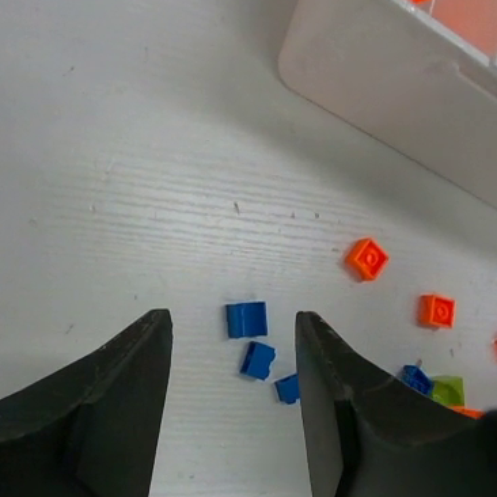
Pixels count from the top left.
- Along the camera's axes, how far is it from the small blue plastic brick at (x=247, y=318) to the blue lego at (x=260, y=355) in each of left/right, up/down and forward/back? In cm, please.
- 0.6cm to the right, 1.7cm down and 0.0cm back
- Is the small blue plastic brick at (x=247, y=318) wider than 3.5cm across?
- No
